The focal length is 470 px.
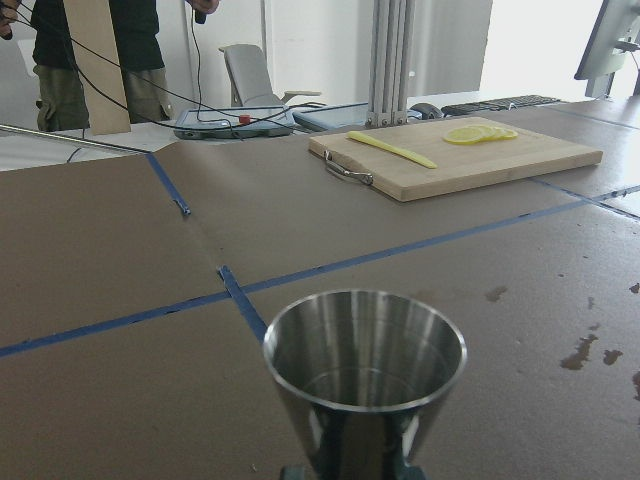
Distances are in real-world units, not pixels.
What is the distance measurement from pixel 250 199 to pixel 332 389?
364 mm

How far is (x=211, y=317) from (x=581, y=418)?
22.7 centimetres

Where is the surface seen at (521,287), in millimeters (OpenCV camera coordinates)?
(152, 34, 351)

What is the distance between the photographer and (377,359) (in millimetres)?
169

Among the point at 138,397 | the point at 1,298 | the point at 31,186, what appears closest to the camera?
the point at 138,397

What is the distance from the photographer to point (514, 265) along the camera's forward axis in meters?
0.382

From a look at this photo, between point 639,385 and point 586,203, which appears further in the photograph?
point 586,203

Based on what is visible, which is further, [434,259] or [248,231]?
[248,231]

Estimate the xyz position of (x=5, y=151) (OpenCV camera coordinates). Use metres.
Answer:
(-0.698, -0.202, 1.026)

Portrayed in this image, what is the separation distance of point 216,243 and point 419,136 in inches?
15.39

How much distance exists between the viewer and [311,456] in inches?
5.74

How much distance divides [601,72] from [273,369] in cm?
136.7

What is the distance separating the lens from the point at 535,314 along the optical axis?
0.321 metres

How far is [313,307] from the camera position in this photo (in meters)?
0.167

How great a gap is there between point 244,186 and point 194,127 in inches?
25.36

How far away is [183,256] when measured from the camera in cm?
39.4

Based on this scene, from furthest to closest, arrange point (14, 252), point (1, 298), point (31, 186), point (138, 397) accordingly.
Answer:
point (31, 186) → point (14, 252) → point (1, 298) → point (138, 397)

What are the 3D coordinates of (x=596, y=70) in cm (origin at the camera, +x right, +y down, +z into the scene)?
(69.1, -43.1, 115.9)

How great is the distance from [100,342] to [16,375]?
0.047 m

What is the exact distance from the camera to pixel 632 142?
726 millimetres

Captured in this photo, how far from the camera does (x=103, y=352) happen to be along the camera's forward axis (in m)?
0.287

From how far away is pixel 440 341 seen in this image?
0.155 meters
